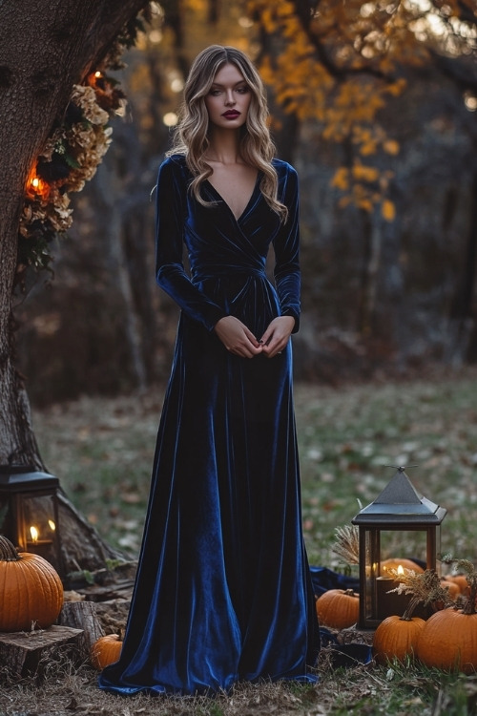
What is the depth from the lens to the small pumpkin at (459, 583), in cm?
445.7
